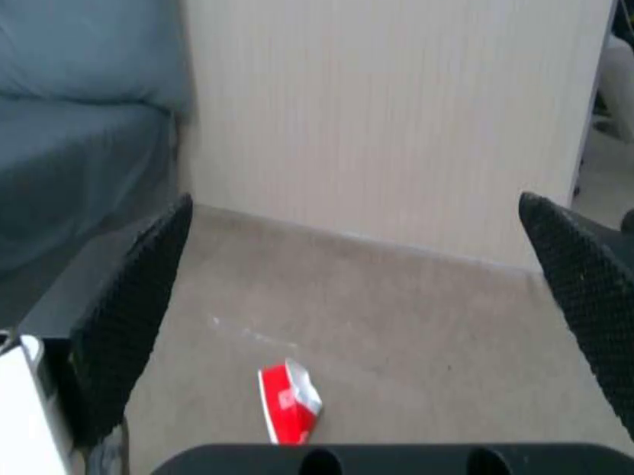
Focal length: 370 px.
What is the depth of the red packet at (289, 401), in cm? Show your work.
Real size ≈ 10.1 cm
Edge pixels: (263, 407), (319, 396)
Size in pixels = √((319 - 263)² + (407 - 396)²) = 57 px
Depth = focal length × real size / size in pixels = 370 × 10.1 / 57 = 65.6 cm
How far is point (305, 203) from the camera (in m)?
1.224
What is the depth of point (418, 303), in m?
0.956
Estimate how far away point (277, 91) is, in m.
1.129
